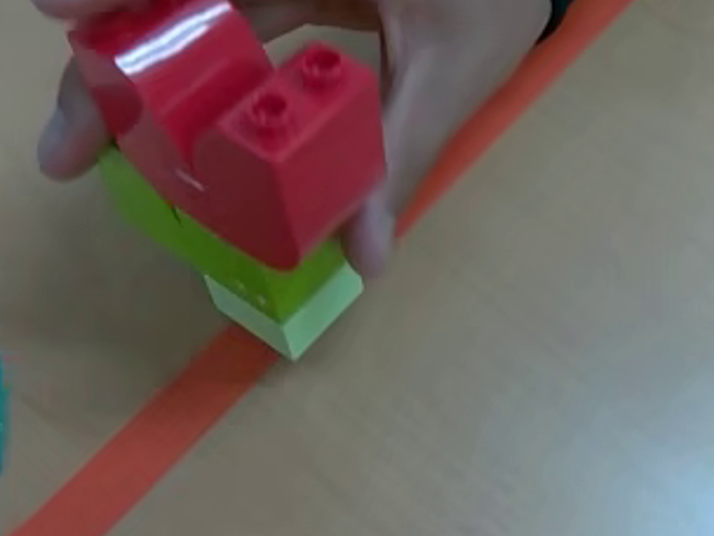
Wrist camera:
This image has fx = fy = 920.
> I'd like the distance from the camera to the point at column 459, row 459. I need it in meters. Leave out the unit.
0.271
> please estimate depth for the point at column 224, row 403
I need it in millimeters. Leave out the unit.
286
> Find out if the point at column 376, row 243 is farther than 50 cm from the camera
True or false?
False.
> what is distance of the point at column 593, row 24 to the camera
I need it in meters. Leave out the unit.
0.345
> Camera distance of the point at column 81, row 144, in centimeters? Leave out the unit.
24.6
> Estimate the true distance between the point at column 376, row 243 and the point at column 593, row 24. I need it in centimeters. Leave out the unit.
15.2
